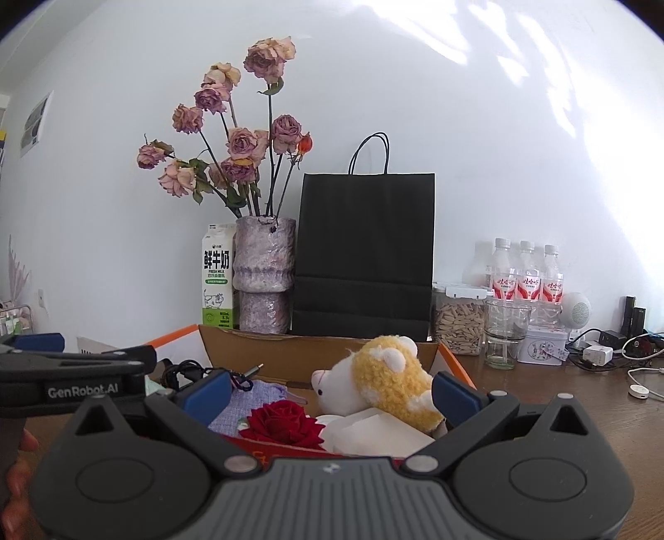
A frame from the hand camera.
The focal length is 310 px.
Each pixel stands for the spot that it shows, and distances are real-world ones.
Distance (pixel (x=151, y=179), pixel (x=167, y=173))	36.7 cm
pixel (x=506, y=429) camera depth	7.3 cm
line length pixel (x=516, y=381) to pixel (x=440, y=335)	17.3 cm
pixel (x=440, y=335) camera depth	54.1 cm
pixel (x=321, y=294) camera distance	57.3 cm
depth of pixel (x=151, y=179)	74.7 cm
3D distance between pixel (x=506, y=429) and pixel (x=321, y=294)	50.7 cm
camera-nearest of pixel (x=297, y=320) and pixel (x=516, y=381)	pixel (x=516, y=381)
